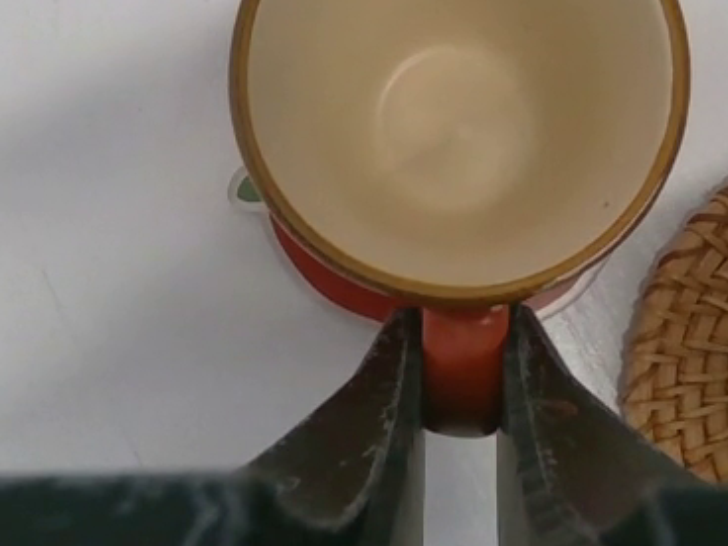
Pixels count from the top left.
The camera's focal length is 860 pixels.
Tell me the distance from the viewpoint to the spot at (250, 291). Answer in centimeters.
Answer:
Approx. 17.6cm.
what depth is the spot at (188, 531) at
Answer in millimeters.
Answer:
Approx. 35mm.
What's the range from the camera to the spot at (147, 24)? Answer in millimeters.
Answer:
Approx. 178mm.
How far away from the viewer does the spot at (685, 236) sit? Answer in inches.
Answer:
Approx. 6.4in.
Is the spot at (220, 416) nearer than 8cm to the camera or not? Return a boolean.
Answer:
False
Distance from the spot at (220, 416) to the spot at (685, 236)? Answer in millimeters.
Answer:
Approx. 99mm.
